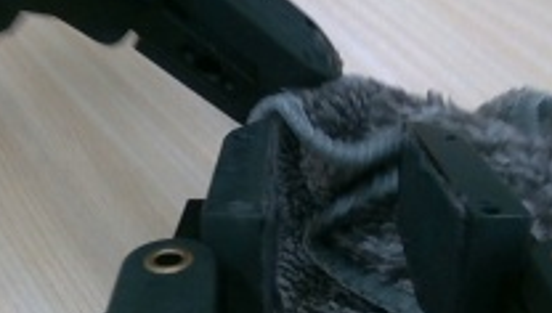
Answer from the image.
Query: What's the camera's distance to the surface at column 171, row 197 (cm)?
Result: 19.3 centimetres
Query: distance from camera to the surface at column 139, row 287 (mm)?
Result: 65 millimetres
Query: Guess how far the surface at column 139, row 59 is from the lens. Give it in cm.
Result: 21.7 centimetres
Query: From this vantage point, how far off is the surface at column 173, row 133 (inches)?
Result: 8.0 inches
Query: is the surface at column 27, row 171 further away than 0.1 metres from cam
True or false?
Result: true
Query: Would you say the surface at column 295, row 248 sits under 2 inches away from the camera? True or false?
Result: false
